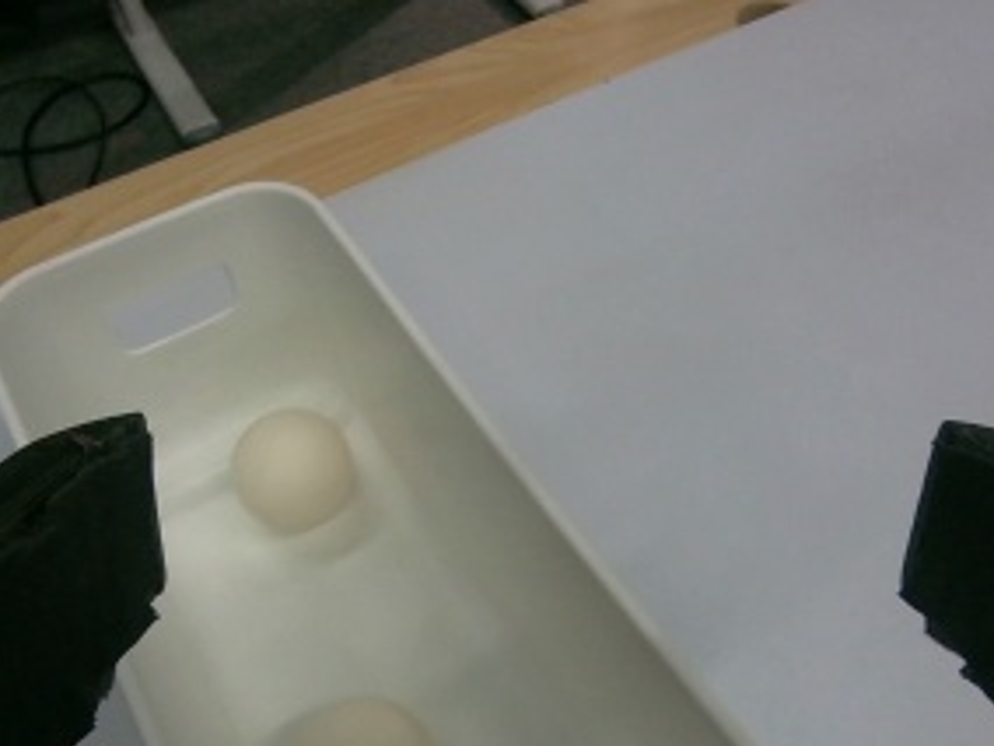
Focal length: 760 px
Find the depth of the smooth cream ball at [295, 460].
9.5 inches or so.

Does the width of the smooth cream ball at [295, 460] exceed 0.67 inches?
yes

